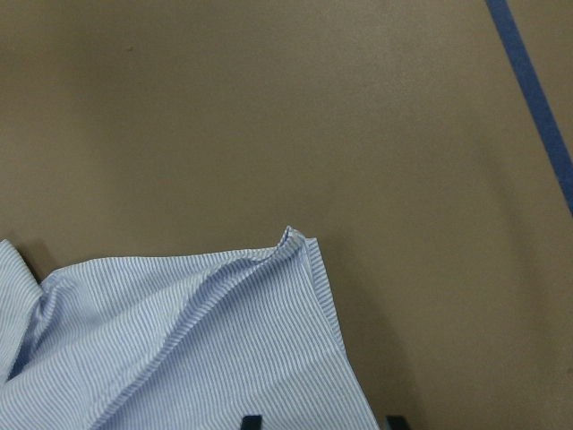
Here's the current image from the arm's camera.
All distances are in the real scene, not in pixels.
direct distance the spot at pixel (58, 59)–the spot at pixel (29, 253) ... 13cm
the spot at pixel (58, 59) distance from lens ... 28cm
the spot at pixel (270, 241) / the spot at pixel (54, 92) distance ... 18cm
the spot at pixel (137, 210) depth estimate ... 27cm
